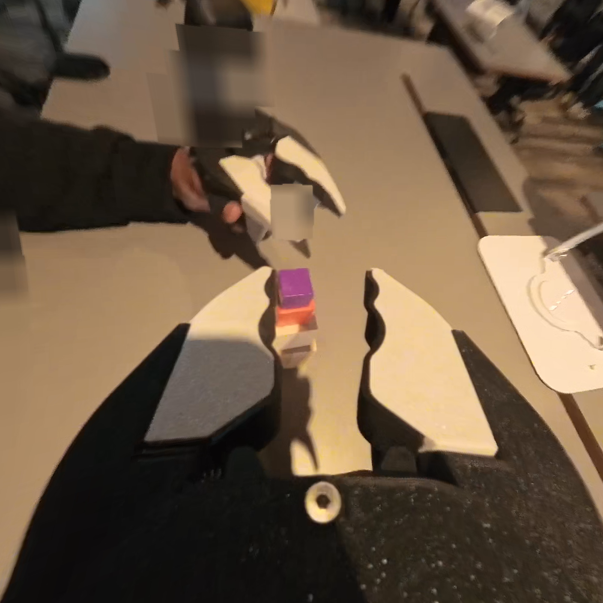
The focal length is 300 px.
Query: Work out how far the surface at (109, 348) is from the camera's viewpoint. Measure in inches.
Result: It's 11.4 inches away.
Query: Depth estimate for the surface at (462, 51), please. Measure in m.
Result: The surface at (462, 51) sits about 2.001 metres away.
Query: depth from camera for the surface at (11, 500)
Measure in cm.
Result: About 23.5 centimetres.
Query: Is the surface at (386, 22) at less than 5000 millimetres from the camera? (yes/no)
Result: yes
